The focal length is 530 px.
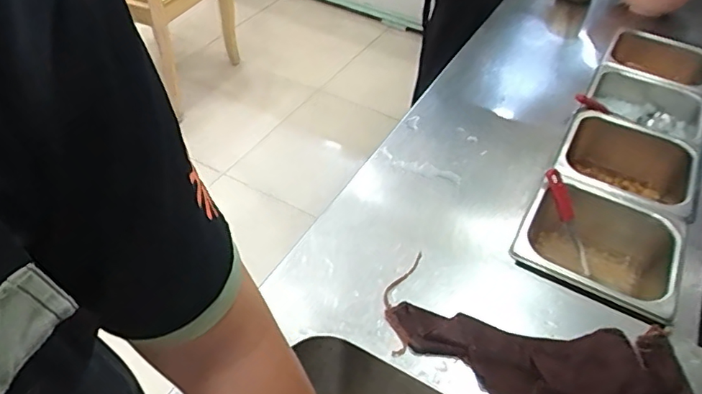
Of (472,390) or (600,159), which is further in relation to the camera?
(600,159)

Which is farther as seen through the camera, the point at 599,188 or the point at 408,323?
the point at 599,188

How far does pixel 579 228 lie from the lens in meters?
0.673

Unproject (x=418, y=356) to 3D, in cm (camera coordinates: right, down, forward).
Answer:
(6.3, 14.8, 48.9)

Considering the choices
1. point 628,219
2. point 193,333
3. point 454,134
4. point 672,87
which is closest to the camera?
point 193,333

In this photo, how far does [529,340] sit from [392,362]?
0.130m

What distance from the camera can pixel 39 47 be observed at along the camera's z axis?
0.524 feet

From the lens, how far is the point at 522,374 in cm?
46.6

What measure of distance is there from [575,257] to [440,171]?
7.88 inches

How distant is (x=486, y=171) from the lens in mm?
662

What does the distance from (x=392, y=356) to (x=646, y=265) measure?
35.3 cm

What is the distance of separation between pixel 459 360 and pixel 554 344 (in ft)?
0.296

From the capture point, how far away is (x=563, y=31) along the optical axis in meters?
0.991

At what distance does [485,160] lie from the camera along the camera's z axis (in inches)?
26.70

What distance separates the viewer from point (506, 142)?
0.696m

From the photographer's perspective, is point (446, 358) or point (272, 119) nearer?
point (446, 358)

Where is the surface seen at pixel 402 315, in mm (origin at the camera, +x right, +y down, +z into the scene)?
(50, 117, 514)

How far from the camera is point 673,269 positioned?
60.1 centimetres

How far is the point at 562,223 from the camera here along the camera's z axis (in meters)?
0.647

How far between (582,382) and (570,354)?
31 millimetres

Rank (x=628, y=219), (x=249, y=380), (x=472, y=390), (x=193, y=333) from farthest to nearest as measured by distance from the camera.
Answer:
(x=628, y=219) > (x=472, y=390) > (x=249, y=380) > (x=193, y=333)

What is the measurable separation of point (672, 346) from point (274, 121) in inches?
69.46

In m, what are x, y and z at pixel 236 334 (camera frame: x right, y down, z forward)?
(-0.071, 0.085, 0.324)
